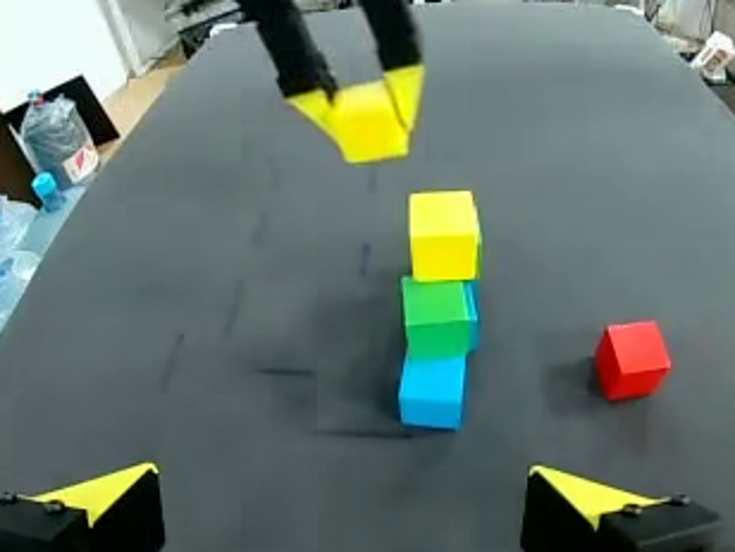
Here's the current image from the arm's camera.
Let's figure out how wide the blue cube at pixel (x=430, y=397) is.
3.1 centimeters
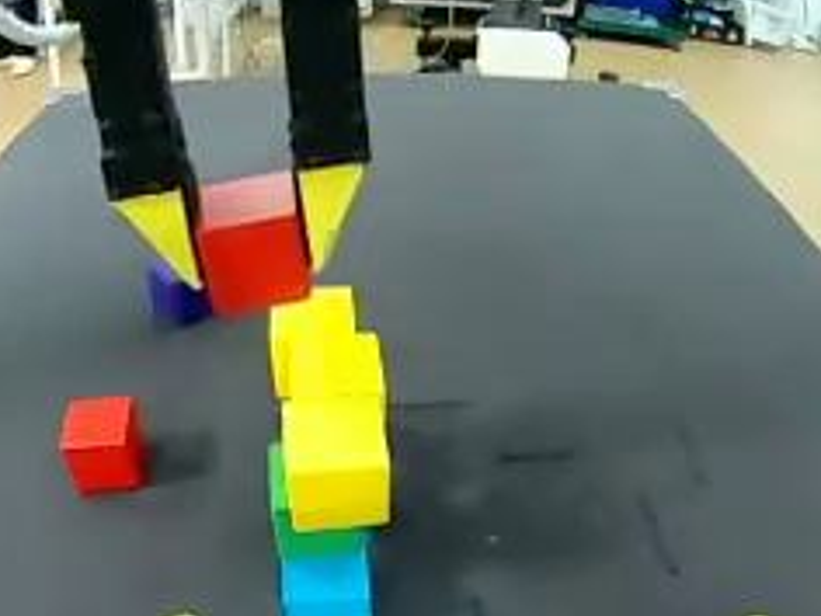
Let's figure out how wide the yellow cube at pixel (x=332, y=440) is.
2.9 centimeters
